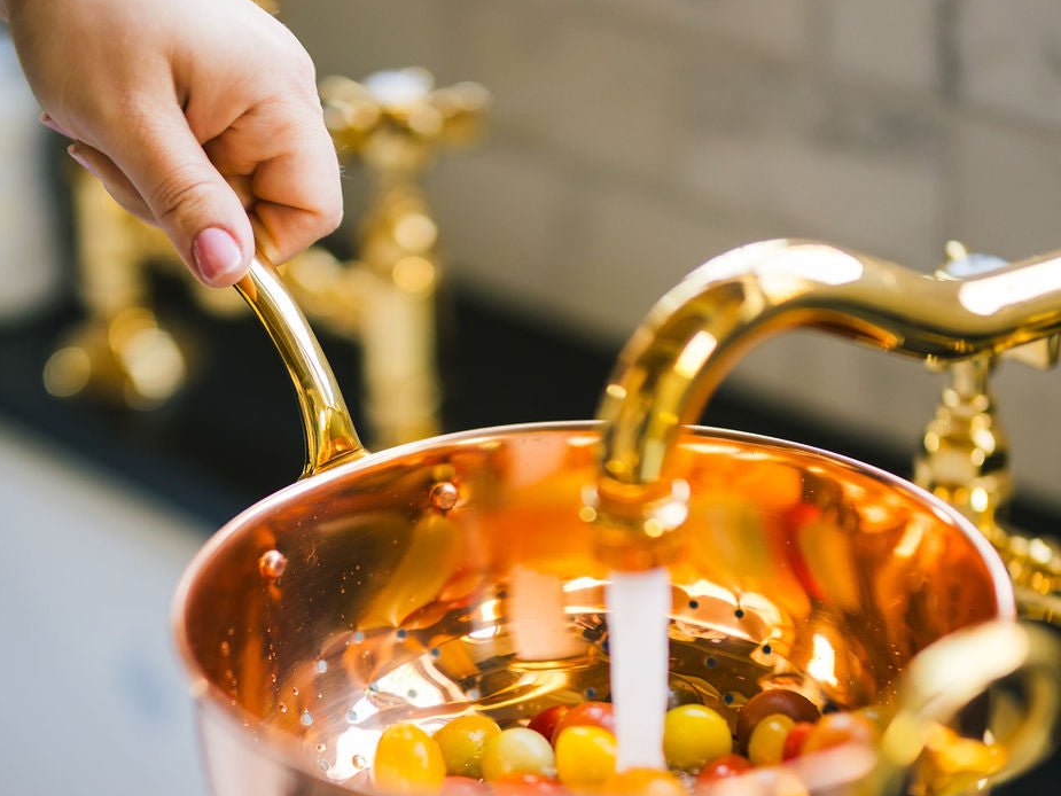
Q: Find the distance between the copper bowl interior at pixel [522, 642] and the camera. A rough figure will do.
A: about 0.81 m
